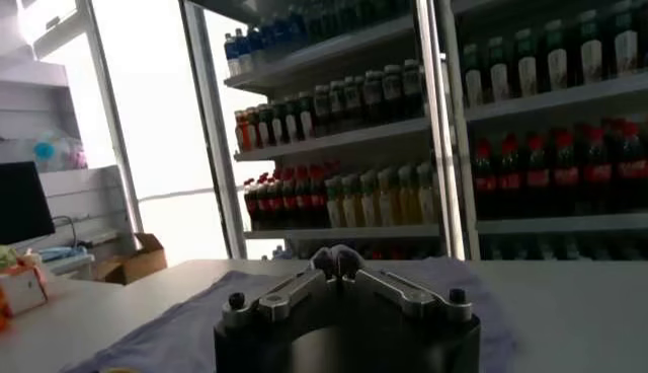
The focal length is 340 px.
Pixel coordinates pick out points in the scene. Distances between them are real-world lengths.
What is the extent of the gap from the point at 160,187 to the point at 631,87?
2980 mm

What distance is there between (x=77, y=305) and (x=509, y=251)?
1.26 metres

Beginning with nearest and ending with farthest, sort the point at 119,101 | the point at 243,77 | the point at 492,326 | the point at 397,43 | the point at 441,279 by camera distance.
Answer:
the point at 492,326 < the point at 441,279 < the point at 397,43 < the point at 243,77 < the point at 119,101

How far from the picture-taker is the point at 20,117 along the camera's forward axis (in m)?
2.90

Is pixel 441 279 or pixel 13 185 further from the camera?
pixel 13 185

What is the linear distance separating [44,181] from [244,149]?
2354 millimetres

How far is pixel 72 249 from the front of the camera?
1376 millimetres

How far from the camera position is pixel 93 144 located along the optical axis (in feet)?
10.55

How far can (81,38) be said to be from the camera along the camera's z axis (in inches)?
122.21

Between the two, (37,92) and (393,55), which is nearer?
(393,55)

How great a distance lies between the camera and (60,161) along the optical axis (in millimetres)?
2927

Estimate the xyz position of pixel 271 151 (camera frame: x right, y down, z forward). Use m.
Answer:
(-0.236, -0.165, 1.423)

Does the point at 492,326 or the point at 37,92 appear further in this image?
the point at 37,92

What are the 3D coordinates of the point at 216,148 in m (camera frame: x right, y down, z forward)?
(-0.494, -0.186, 1.488)

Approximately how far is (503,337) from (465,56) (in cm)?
91.1

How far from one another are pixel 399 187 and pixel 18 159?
3.13m

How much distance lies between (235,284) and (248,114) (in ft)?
3.17

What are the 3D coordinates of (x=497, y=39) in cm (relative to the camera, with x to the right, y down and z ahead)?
(51.8, -46.0, 101.4)

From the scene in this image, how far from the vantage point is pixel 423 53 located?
37.60 inches

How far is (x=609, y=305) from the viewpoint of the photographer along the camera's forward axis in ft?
1.34

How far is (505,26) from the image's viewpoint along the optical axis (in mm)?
1206

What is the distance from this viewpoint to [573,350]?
1.141 ft

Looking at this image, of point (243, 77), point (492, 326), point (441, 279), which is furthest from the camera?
point (243, 77)
